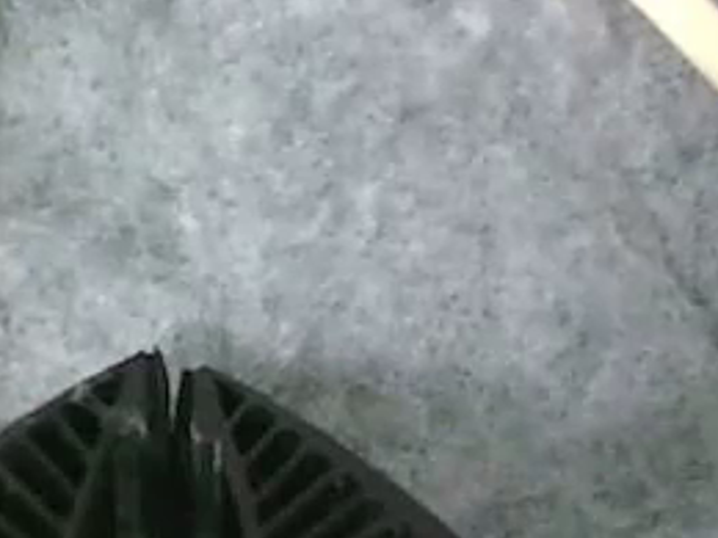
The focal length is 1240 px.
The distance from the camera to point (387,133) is 13 centimeters.
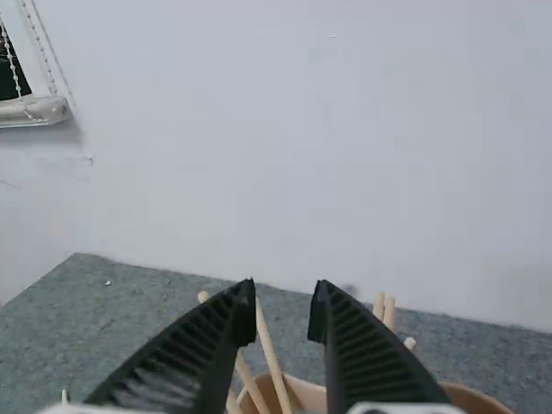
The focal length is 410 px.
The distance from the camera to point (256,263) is 55 centimeters.
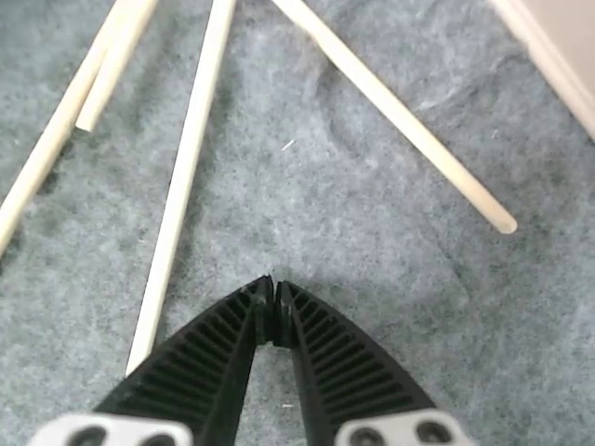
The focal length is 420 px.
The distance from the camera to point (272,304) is 12 centimeters.
